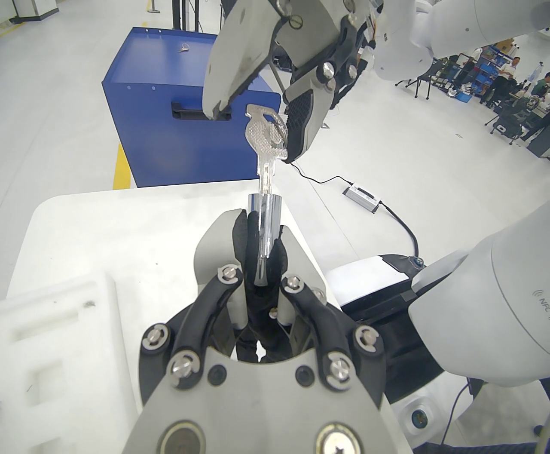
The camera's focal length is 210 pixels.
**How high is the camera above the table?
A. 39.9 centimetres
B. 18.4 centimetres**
A

